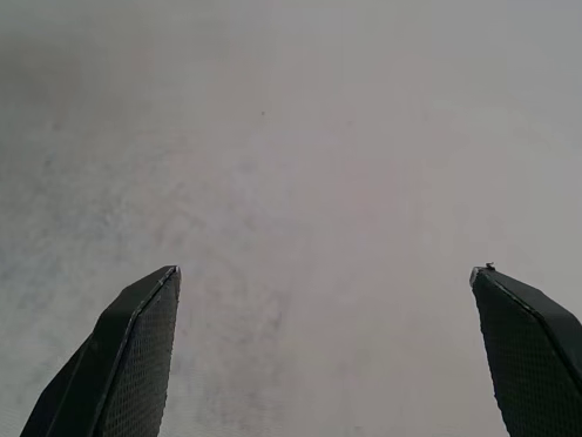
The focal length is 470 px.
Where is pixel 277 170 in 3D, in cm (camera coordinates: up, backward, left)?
(2.5, -23.9, 0.7)

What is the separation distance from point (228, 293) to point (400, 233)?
9.0 cm

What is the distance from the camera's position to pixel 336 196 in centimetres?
23.5

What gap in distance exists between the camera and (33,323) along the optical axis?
0.163 meters

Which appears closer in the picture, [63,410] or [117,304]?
[63,410]

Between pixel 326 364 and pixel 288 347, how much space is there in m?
0.016

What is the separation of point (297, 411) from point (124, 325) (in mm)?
102

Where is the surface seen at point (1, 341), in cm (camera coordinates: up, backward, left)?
(-4.3, -15.7, 10.0)

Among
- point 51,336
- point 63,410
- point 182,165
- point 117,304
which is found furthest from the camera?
point 182,165

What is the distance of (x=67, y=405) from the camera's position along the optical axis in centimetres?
6.5

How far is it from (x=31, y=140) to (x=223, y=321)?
0.427 feet

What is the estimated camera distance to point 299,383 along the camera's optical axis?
169mm

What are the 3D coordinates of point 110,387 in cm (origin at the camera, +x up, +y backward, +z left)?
(-2.5, -6.8, 2.7)

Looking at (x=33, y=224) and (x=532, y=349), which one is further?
(x=33, y=224)

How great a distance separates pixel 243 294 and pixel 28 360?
80mm

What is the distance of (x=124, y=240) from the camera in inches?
7.59

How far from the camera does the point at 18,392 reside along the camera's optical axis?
0.483 feet

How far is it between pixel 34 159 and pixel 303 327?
0.145 meters

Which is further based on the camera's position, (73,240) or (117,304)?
(73,240)

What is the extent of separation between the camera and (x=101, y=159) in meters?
0.218

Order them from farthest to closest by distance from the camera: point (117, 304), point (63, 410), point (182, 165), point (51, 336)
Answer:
point (182, 165)
point (51, 336)
point (117, 304)
point (63, 410)

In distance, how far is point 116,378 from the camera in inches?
2.71

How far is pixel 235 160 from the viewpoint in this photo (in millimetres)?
237
